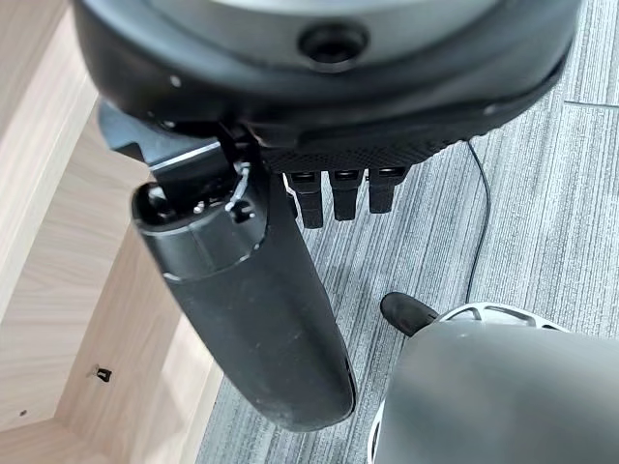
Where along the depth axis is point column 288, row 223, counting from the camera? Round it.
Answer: 3 inches
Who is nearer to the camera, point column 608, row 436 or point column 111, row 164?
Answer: point column 608, row 436
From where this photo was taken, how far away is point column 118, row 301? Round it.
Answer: 18 inches
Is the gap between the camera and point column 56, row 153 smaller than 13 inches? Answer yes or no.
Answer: yes
